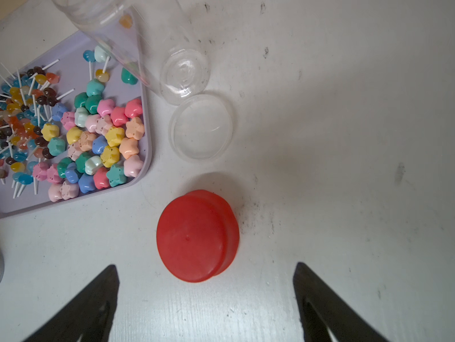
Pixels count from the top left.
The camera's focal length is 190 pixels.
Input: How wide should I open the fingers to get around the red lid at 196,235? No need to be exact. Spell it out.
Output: Seven centimetres
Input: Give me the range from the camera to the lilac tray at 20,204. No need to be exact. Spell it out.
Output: Twenty-eight centimetres
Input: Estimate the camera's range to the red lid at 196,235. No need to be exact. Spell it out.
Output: Fifteen centimetres
